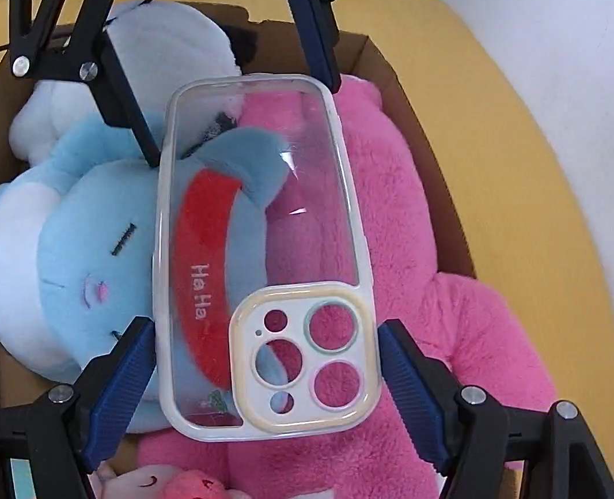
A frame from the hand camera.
What is the depth value of pixel column 400, row 63?
A: 893 millimetres
B: 465 millimetres
C: 242 millimetres
D: 1715 millimetres
B
Tell me if pixel column 383, row 310 is nearer to the camera than 300 millimetres.
A: No
B: Yes
B
Does pixel column 447, row 4 fall at a range of less than 500 millimetres from the camera?
A: No
B: Yes
A
Determine the distance from pixel column 495, row 354 to pixel column 383, row 310.
A: 74 millimetres
B: 44 millimetres
C: 124 millimetres
D: 26 millimetres
A
farther from camera: pixel column 190, row 351 or pixel column 461, row 45?
A: pixel column 190, row 351
B: pixel column 461, row 45
B
